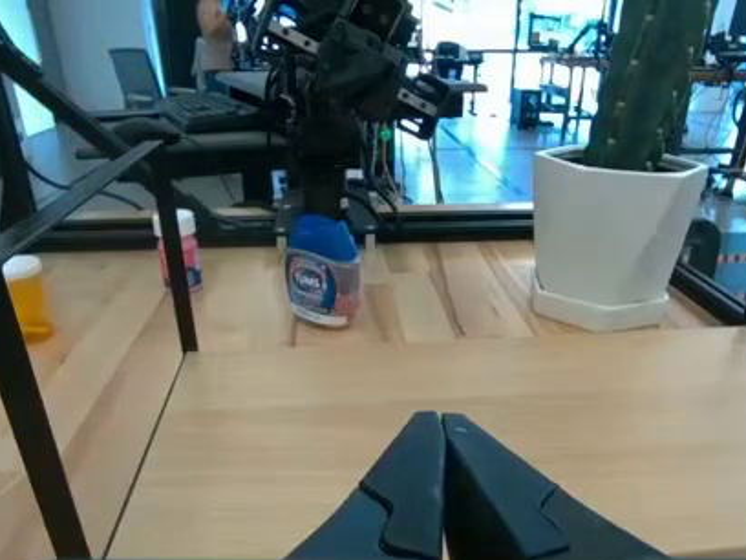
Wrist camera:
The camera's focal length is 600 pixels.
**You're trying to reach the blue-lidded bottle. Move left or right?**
My answer: left.

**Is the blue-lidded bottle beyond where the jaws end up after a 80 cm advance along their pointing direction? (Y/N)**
N.

